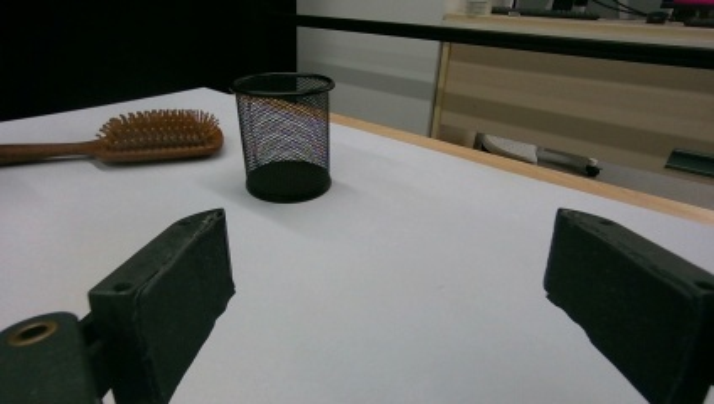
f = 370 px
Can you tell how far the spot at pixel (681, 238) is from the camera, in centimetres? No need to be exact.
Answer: 30 cm, roughly.
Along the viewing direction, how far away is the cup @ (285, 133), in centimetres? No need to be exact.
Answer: I'd say 30 cm.
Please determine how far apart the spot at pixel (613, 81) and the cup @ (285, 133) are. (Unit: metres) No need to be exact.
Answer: roughly 1.24 m
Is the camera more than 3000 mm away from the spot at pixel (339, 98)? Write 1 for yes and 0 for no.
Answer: 0
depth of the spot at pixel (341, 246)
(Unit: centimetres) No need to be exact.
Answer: I'd estimate 27 cm.
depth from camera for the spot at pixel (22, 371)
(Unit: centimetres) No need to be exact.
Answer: Somewhere near 5 cm.
